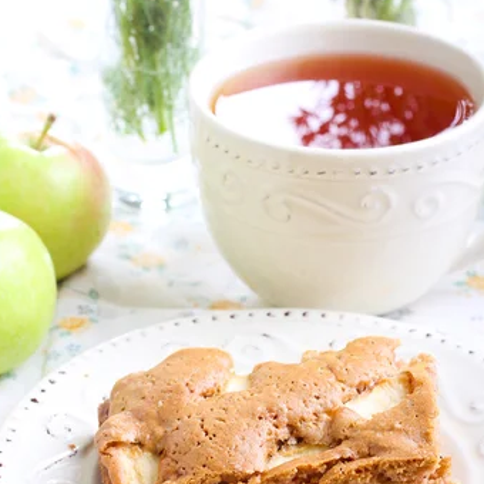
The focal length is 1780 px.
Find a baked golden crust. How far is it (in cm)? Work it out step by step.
Location: (281, 446)
Edges: (96, 440), (449, 463)
Span in the image = sqrt((449 - 96)**2 + (463 - 440)**2) = 354 px
Real span ~ 10.7 cm
Distance = focal length * real span / span in the image = 1780 * 10.7 / 354 = 53.8 cm
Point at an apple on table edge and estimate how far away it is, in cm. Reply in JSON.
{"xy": [43, 191], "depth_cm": 65.8}
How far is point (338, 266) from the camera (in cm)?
61.9
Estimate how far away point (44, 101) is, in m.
0.774
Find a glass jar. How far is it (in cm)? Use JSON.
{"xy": [150, 56], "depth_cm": 68.7}
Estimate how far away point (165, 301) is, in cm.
66.1
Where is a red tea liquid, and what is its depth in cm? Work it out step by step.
Location: (343, 103)
Edges: (212, 103), (474, 103)
Span in the image = 474 - 212 = 262 px
Real span ~ 9.4 cm
Distance = focal length * real span / span in the image = 1780 * 9.4 / 262 = 63.9 cm
